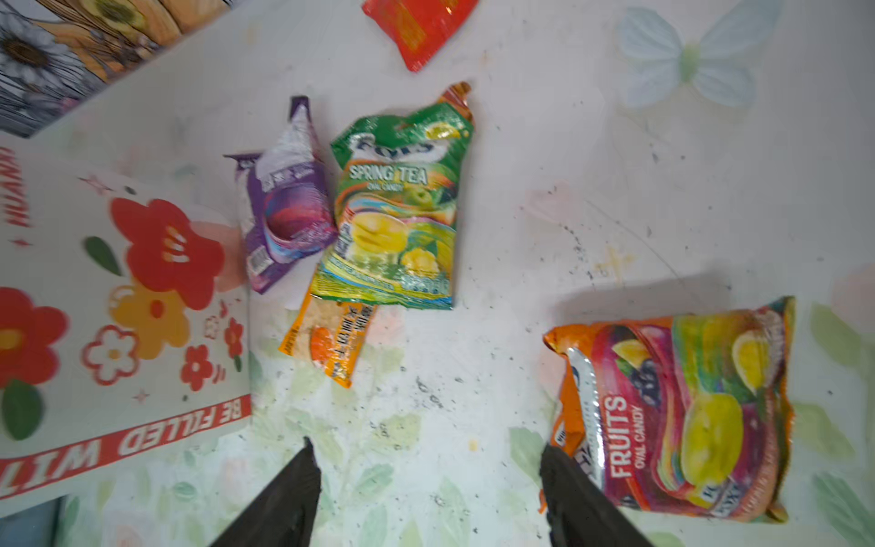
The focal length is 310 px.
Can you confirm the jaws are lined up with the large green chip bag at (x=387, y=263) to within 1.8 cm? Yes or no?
No
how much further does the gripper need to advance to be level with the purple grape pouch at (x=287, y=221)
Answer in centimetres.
Projected onto the approach axis, the distance from the fingertips to the purple grape pouch at (x=287, y=221) comes to 21.3 cm.
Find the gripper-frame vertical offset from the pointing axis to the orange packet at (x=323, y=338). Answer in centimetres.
In the gripper's frame, the vertical correction needed to align with the orange packet at (x=323, y=338) is 7.7 cm down.
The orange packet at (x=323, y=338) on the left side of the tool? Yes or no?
Yes
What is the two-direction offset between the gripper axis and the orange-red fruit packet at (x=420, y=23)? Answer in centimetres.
The alignment correction needed for the orange-red fruit packet at (x=420, y=23) in the gripper frame is 0.3 cm left and 16.8 cm up.
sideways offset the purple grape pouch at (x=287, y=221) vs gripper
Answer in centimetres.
The sideways correction needed to align the end effector with the purple grape pouch at (x=287, y=221) is 12.5 cm left.
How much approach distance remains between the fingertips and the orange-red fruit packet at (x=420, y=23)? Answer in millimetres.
The orange-red fruit packet at (x=420, y=23) lies ahead of the gripper tips, along the gripper axis, by 308 mm.
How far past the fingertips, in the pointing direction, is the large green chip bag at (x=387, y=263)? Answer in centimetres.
To be level with the large green chip bag at (x=387, y=263), the gripper must still advance 17.8 cm.
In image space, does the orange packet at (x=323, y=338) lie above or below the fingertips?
In the 2D image, the orange packet at (x=323, y=338) is above the fingertips.
